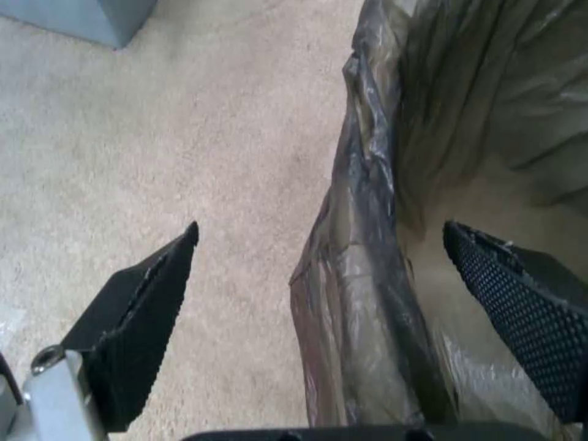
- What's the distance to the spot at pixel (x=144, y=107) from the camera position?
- Relative to the camera, the spot at pixel (x=144, y=107) sits at a depth of 43.2 cm.
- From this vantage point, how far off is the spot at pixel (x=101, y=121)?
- The camera sees the spot at pixel (x=101, y=121) at a depth of 42.4 cm.
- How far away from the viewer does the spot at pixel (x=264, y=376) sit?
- Looking through the camera, the spot at pixel (x=264, y=376) is about 29.2 cm away.
